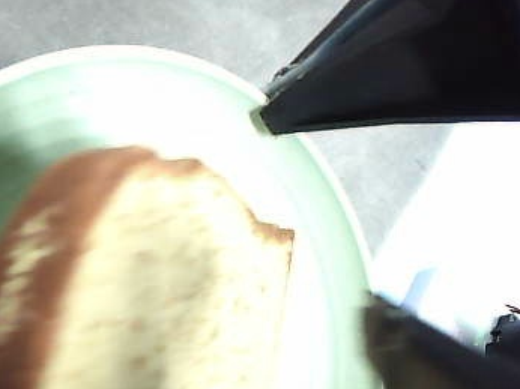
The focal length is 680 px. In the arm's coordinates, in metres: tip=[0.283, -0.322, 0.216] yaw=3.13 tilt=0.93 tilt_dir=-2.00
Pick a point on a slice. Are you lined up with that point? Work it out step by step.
Slice: at (136, 388)
Going straight down, the gripper lands at: (176, 316)
Gap right in the image ≈ -0.017 m
Gap up in the image ≈ -0.017 m
Image right, in the arm's axes = (cos(yaw), sin(yaw)) = (cos(3.13), sin(3.13)) = (-1.000, 0.012)
Image up, in the arm's axes = (-sin(yaw), cos(yaw)) = (-0.012, -1.000)
Move = gap right * image right + gap up * image up = -0.017 * (-1.000, 0.012) + (-0.017) * (-0.012, -1.000) = (0.017, 0.017) m
Target = tip + move = (0.283, -0.322) + (0.017, 0.017) = (0.300, -0.305) m
Length of the move = sqrt(0.017^2 + 0.017^2) = 0.024 m
Lined up (within 0.02 m)? 0.024 >= 0.02, so no
